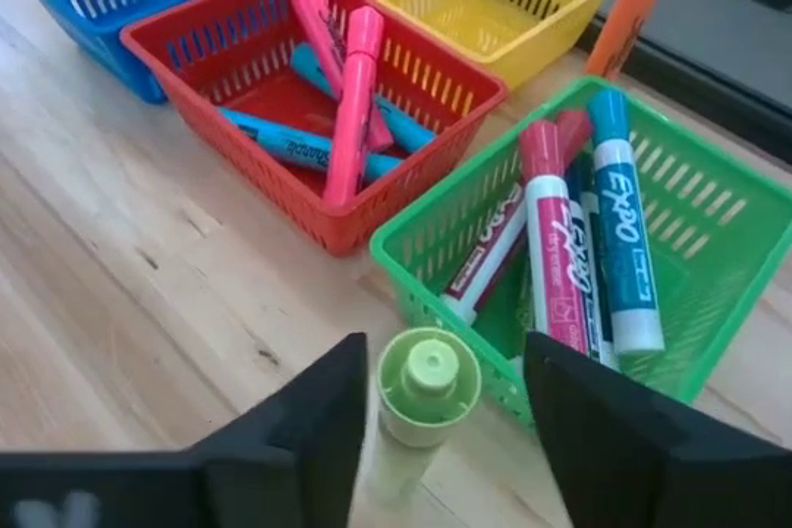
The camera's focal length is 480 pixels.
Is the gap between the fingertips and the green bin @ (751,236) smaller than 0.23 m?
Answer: yes
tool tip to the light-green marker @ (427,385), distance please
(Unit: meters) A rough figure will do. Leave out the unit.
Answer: 0.03
